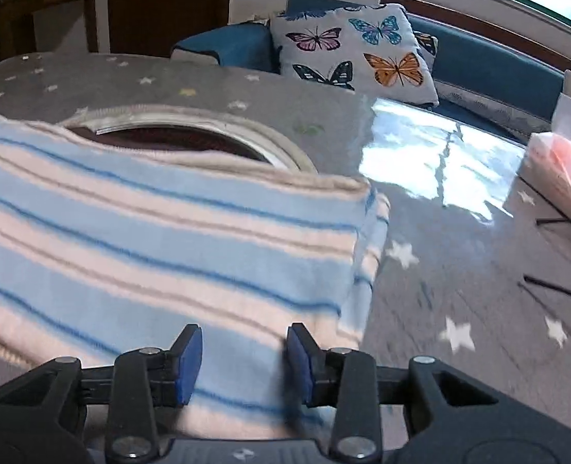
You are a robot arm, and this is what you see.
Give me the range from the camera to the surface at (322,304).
189 millimetres

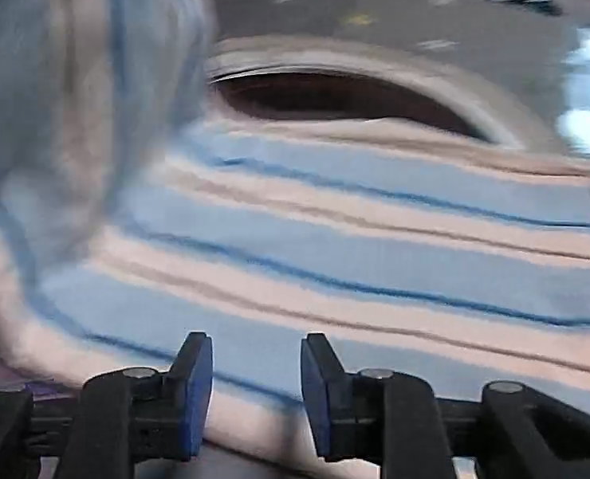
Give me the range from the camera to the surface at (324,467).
179 millimetres

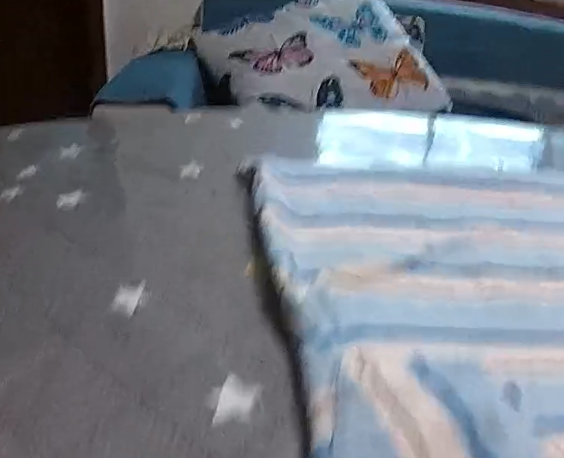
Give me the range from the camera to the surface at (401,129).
584 millimetres

